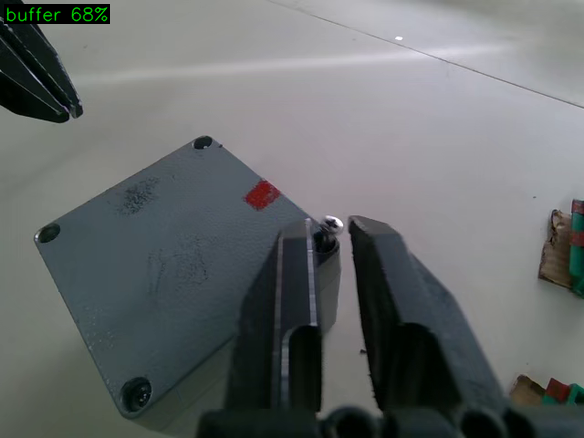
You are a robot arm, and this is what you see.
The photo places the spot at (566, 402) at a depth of 106mm.
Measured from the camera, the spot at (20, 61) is 112mm away.
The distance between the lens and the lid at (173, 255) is 105mm.
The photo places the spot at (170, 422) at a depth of 94mm.
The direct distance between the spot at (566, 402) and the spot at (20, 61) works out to 199mm.
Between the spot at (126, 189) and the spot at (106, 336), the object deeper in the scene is the spot at (126, 189).
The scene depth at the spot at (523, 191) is 168mm.
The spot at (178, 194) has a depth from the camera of 120mm.
